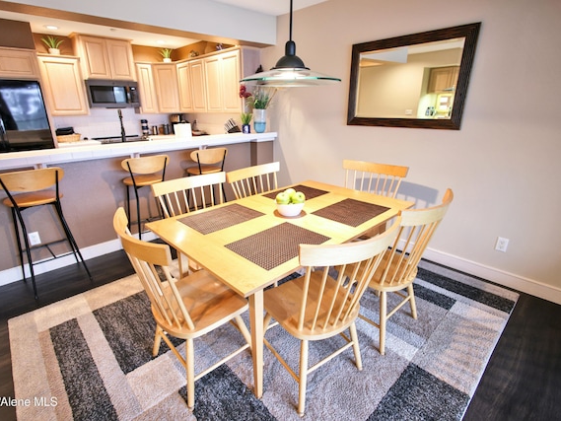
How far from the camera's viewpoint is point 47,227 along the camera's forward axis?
250cm

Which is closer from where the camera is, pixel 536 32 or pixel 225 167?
pixel 536 32

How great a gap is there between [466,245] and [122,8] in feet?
11.7

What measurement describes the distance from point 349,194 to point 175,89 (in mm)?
4310

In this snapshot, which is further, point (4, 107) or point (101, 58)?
point (101, 58)

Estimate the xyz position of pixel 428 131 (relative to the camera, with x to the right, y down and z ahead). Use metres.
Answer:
(1.28, -0.69, 2.54)

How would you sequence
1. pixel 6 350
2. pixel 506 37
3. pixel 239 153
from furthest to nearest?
pixel 239 153 → pixel 506 37 → pixel 6 350

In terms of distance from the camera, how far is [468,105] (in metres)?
2.30

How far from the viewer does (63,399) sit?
1423 millimetres

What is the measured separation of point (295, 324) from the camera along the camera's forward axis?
133cm

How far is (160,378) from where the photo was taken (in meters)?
1.55

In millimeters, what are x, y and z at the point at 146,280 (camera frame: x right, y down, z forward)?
(-575, 299, 1206)

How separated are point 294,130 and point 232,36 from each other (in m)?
1.24

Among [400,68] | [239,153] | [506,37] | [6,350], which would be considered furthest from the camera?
[239,153]

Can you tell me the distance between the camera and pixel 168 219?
175cm

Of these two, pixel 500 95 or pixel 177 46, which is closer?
pixel 500 95

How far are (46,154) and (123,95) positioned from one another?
291cm

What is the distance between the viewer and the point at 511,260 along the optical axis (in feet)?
7.81

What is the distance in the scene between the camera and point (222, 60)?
3.93 metres

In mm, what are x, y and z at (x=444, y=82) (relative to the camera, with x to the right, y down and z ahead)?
(1318, -1035, 2365)

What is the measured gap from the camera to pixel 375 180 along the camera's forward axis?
9.95 feet

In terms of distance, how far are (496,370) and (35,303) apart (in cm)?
314

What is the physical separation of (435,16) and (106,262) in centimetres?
358
